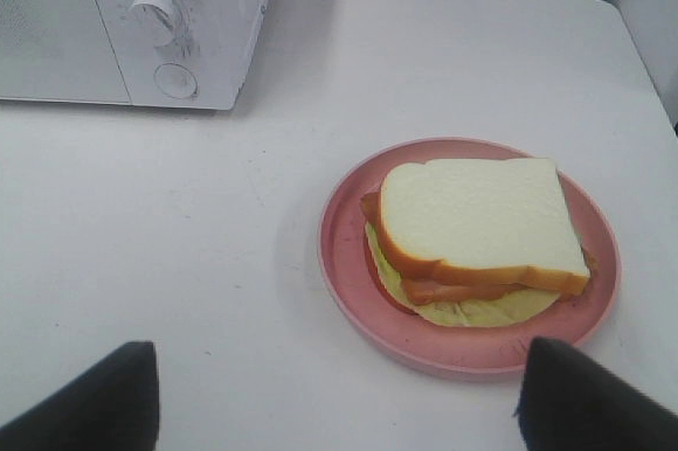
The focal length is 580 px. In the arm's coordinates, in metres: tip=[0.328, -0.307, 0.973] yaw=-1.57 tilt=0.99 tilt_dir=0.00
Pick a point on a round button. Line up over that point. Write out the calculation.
Round button: at (172, 77)
Where the gripper would land: below the image
Offset right in the image ≈ -0.136 m
Offset up in the image ≈ 0.354 m
Image right, in the arm's axes = (cos(yaw), sin(yaw)) = (cos(-1.57), sin(-1.57)) = (0.001, -1.000)
Image up, in the arm's axes = (-sin(yaw), cos(yaw)) = (1.000, 0.001)
Move = offset right · image right + offset up · image up = -0.136 · (0.001, -1.000) + 0.354 · (1.000, 0.001) = (0.354, 0.136) m
New position = tip + move = (0.328, -0.307) + (0.354, 0.136) = (0.682, -0.171) m
Length of the move = √(0.354² + 0.136²) = 0.379 m
Lined up to begin with (within 0.02 m)? 0.379 ≥ 0.02, so no
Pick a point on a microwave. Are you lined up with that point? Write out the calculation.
Microwave: at (138, 39)
Where the gripper would land: below the image
Offset right in the image ≈ -0.155 m
Offset up in the image ≈ 0.357 m
Image right, in the arm's axes = (cos(yaw), sin(yaw)) = (cos(-1.57), sin(-1.57)) = (0.001, -1.000)
Image up, in the arm's axes = (-sin(yaw), cos(yaw)) = (1.000, 0.001)
Move = offset right · image right + offset up · image up = -0.155 · (0.001, -1.000) + 0.357 · (1.000, 0.001) = (0.357, 0.155) m
New position = tip + move = (0.328, -0.307) + (0.357, 0.155) = (0.685, -0.152) m
Length of the move = √(0.357² + 0.155²) = 0.389 m
Lined up (within 0.02 m)? 0.389 ≥ 0.02, so no
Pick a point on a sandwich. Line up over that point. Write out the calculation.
Sandwich: at (474, 241)
Where the gripper would land: below the image
Offset right in the image ≈ 0.094 m
Offset up in the image ≈ 0.174 m
Image right, in the arm's axes = (cos(yaw), sin(yaw)) = (cos(-1.57), sin(-1.57)) = (0.001, -1.000)
Image up, in the arm's axes = (-sin(yaw), cos(yaw)) = (1.000, 0.001)
Move = offset right · image right + offset up · image up = 0.094 · (0.001, -1.000) + 0.174 · (1.000, 0.001) = (0.174, -0.094) m
New position = tip + move = (0.328, -0.307) + (0.174, -0.094) = (0.502, -0.401) m
Length of the move = √(0.174² + (-0.094)²) = 0.198 m
Lined up to begin with (within 0.02 m)? 0.198 ≥ 0.02, so no
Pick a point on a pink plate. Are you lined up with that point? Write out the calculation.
Pink plate: at (448, 352)
Where the gripper would land: below the image
Offset right in the image ≈ 0.077 m
Offset up in the image ≈ 0.114 m
Image right, in the arm's axes = (cos(yaw), sin(yaw)) = (cos(-1.57), sin(-1.57)) = (0.001, -1.000)
Image up, in the arm's axes = (-sin(yaw), cos(yaw)) = (1.000, 0.001)
Move = offset right · image right + offset up · image up = 0.077 · (0.001, -1.000) + 0.114 · (1.000, 0.001) = (0.114, -0.077) m
New position = tip + move = (0.328, -0.307) + (0.114, -0.077) = (0.442, -0.384) m
Length of the move = √(0.114² + (-0.077)²) = 0.138 m
Lined up (within 0.02 m)? 0.138 ≥ 0.02, so no
